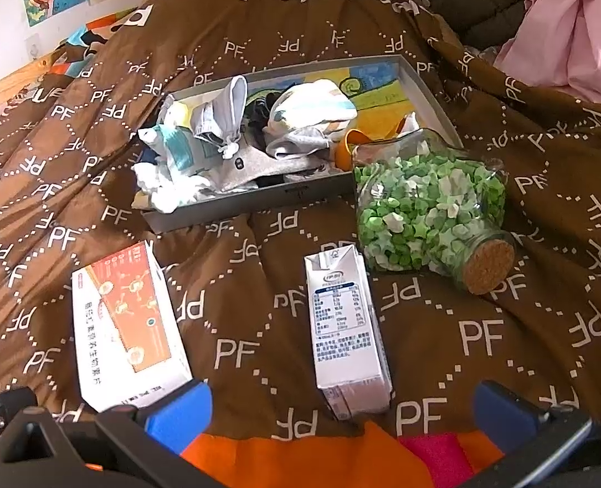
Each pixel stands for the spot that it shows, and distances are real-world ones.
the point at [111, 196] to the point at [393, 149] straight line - 13.8 inches
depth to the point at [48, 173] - 19.5 inches
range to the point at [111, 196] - 19.3 inches
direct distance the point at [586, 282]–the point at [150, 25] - 31.6 inches
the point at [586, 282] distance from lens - 9.5 inches
